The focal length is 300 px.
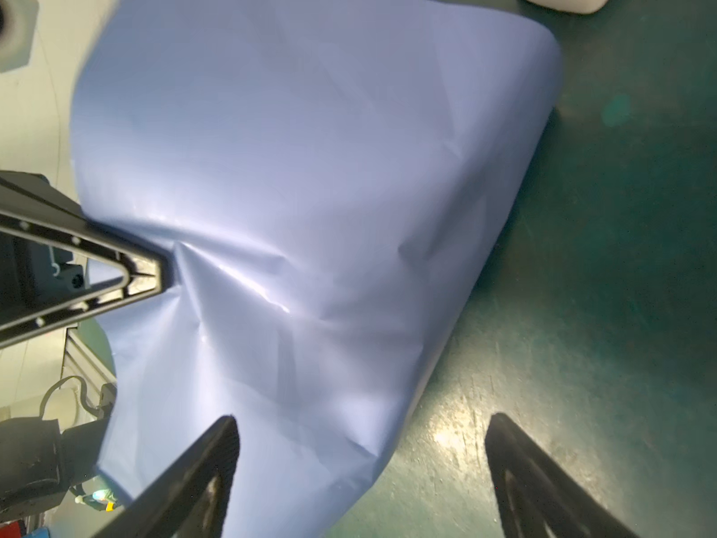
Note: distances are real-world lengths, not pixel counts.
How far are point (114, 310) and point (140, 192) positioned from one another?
2.58 inches

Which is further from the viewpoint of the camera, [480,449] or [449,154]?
[480,449]

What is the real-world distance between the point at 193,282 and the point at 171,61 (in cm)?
8.0

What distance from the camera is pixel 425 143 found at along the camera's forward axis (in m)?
0.102

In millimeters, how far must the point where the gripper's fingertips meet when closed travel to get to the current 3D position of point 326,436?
53

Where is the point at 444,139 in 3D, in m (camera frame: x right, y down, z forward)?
(0.030, -0.042, 0.103)

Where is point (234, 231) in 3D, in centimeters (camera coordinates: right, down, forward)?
(-4.6, -1.3, 11.1)

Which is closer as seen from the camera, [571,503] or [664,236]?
[571,503]

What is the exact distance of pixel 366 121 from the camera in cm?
10.4

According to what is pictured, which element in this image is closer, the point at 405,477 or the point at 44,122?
the point at 405,477

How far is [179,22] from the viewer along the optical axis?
11.2 centimetres

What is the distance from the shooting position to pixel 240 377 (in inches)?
5.33

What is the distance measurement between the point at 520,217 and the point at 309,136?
0.132 m

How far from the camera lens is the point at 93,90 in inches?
4.43

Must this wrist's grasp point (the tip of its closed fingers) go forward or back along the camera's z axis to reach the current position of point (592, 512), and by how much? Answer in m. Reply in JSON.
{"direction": "back", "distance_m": 0.028}

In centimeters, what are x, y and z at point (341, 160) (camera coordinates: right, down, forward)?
(-0.6, -3.6, 10.3)

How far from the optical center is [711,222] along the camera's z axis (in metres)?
0.134

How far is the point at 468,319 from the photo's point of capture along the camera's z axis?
7.44 inches

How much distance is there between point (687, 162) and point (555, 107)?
63mm

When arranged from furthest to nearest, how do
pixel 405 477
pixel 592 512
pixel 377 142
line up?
pixel 405 477, pixel 377 142, pixel 592 512

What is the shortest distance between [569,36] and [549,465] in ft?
0.658

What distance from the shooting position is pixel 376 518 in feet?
0.713

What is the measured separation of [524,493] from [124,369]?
18.8 centimetres

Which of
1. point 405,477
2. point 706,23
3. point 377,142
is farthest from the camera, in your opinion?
point 405,477

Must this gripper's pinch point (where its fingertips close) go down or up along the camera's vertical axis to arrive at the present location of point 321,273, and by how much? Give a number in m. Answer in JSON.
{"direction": "up", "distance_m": 0.046}

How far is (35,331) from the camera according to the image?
0.125 meters

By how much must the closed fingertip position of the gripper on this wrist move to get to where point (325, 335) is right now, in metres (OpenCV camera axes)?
(-0.012, -0.022, 0.029)
